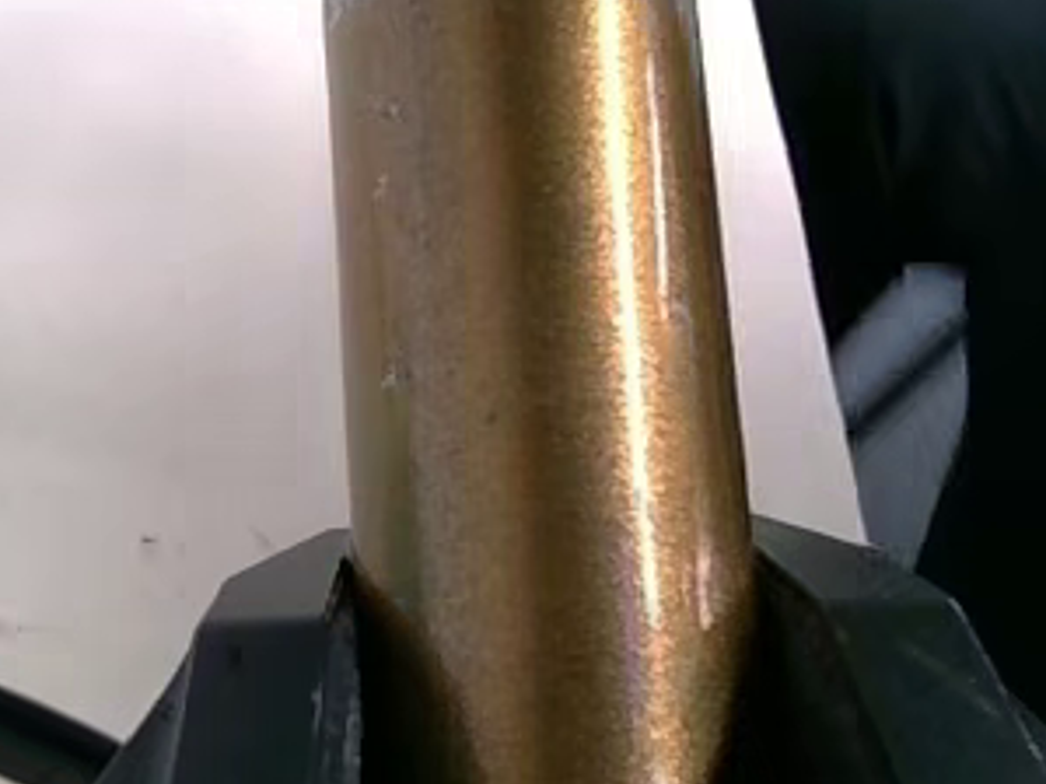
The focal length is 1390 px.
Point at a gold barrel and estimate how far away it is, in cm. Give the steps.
Pixel: (543, 432)
Endpoints: (358, 553), (746, 534)
Size in the image = √((746 - 358)² + (553 - 534)²) = 388 px
Real size ≈ 2.2 cm
Distance from the camera = focal length × real size / size in the image = 1390 × 2.2 / 388 = 7.9 cm
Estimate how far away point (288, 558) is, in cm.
9.0
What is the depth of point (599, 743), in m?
0.071
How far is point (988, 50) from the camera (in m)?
0.838
